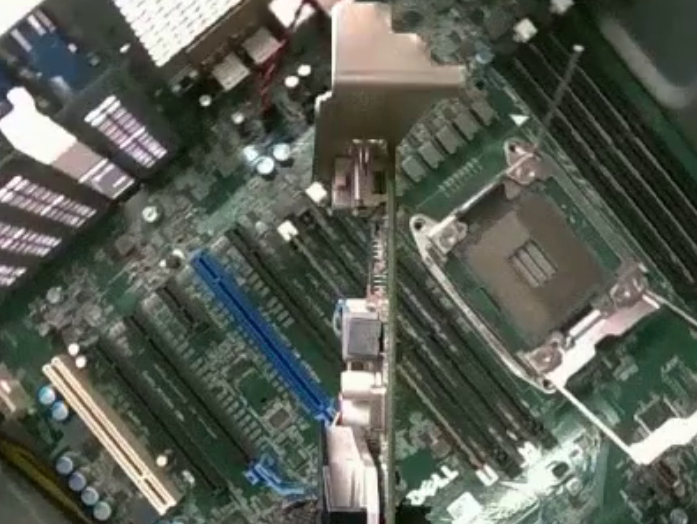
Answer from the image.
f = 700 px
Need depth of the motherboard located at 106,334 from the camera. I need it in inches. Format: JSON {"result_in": 12.4}
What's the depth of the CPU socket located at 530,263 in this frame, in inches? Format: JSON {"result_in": 12.7}
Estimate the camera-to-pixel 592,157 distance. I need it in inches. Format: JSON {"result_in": 12.8}
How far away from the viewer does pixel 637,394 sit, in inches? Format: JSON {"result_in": 12.6}
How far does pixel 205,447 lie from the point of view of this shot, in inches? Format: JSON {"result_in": 12.3}
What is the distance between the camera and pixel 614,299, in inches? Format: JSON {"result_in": 12.5}
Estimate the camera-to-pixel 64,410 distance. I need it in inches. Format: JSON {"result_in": 12.0}
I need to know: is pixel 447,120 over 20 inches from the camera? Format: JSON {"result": false}
